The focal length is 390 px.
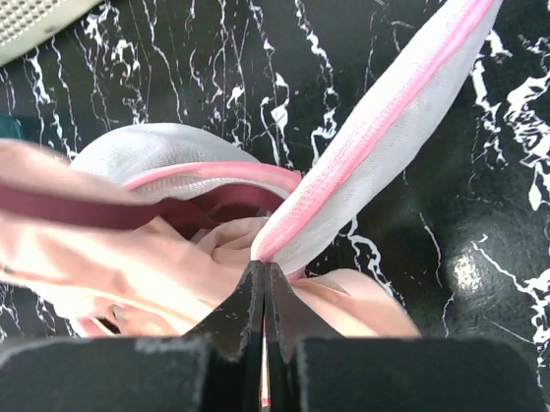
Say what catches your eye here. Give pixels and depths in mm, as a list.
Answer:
- maroon strap (68, 206): 143 mm

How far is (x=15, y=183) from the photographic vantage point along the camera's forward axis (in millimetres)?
134

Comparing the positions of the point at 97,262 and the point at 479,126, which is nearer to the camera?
the point at 97,262

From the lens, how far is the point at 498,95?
0.856ft

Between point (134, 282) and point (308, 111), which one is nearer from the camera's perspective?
point (134, 282)

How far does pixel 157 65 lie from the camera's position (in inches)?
14.91

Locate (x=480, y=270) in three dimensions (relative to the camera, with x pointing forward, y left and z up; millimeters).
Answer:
(262, -140, -44)

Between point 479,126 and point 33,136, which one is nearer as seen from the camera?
point 479,126

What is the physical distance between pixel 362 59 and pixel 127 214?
222 mm

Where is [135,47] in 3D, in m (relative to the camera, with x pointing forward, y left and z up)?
(0.391, 0.141, 0.160)

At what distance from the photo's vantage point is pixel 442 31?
13.5cm

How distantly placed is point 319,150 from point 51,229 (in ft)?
0.691

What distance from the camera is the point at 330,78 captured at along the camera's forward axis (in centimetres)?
30.8

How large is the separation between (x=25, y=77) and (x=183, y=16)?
238 mm

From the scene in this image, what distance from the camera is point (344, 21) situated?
11.99 inches

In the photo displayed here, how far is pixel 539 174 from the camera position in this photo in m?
0.250

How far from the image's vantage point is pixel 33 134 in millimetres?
455

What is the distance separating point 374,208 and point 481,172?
0.076m
